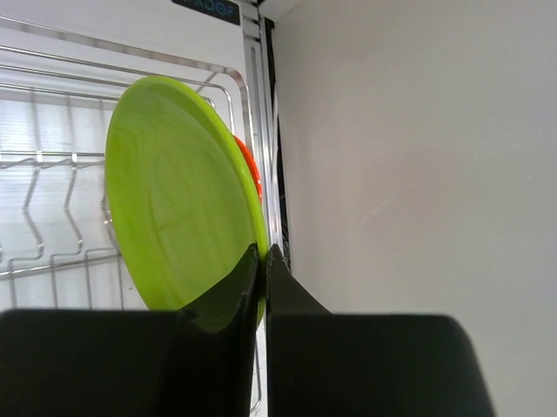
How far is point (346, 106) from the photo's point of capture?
1.635ft

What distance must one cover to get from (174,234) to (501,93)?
35.1 cm

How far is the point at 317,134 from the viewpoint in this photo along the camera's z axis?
546 mm

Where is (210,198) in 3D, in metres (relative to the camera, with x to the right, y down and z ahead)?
(-0.038, -0.008, 0.187)

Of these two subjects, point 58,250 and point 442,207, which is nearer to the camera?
point 58,250

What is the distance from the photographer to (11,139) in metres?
0.325

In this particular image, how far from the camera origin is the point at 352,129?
1.621 feet

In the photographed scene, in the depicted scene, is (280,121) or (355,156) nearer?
(355,156)

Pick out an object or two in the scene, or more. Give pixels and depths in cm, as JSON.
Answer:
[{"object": "metal rail", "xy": [262, 104], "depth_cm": 57.0}, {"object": "lime green plate", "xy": [178, 195], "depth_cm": 20.5}]

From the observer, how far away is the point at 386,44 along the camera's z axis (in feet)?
1.450

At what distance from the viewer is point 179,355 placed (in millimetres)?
36

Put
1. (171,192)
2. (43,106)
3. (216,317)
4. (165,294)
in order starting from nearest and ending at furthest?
(216,317), (171,192), (165,294), (43,106)

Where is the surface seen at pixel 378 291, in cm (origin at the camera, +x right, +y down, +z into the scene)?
(13.9, 10.9, 47.5)

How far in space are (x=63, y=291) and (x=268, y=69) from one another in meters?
0.458

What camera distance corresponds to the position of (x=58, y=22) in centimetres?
35.5

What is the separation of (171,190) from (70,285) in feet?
0.750

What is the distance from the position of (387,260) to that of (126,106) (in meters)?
0.377

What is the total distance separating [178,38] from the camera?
0.444 metres
